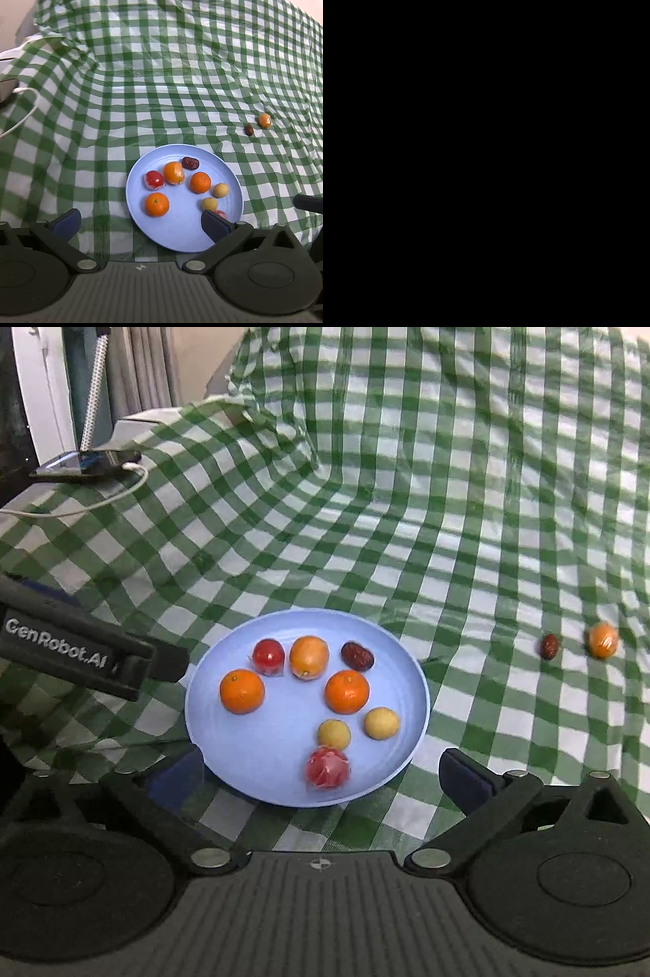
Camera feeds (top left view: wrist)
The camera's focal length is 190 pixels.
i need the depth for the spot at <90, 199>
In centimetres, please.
About 27.4 cm.
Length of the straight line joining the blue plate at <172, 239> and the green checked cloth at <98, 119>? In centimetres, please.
About 29.7 cm.
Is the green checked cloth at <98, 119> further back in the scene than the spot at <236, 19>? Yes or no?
No.
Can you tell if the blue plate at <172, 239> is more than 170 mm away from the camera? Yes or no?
Yes.
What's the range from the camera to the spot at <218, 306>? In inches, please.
About 1.5 in.
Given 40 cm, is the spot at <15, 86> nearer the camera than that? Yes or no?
Yes.
